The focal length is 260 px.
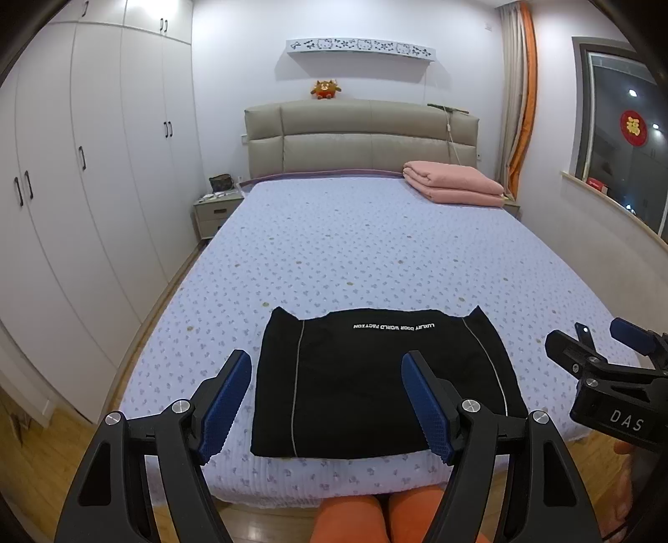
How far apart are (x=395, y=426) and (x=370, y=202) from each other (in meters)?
1.243

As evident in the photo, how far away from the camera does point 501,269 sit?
0.870 metres

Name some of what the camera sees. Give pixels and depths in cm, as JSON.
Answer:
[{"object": "pink folded blanket", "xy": [455, 184], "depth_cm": 140.8}, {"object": "lilac flower-print quilted bedspread", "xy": [376, 251], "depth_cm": 96.3}, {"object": "beige padded headboard", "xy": [359, 138], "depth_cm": 175.3}]

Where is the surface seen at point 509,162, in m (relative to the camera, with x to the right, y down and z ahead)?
(1.757, -1.194, 1.833)

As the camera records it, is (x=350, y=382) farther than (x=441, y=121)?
No

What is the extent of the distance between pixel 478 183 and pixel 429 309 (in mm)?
1240

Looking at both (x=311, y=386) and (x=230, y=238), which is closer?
(x=311, y=386)

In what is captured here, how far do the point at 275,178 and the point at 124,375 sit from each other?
170.3 centimetres

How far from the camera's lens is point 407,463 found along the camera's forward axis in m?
0.373

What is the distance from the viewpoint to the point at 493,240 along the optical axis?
3.516 ft

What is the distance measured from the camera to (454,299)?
29.02 inches

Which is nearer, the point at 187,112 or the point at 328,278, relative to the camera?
the point at 328,278

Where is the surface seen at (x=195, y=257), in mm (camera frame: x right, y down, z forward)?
(-1126, -233, 1973)

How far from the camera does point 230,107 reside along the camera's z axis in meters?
1.721

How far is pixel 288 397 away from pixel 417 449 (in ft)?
0.869

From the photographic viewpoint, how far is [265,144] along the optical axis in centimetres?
175.0

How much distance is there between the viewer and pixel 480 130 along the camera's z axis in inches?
72.36

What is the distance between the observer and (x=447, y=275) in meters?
0.836
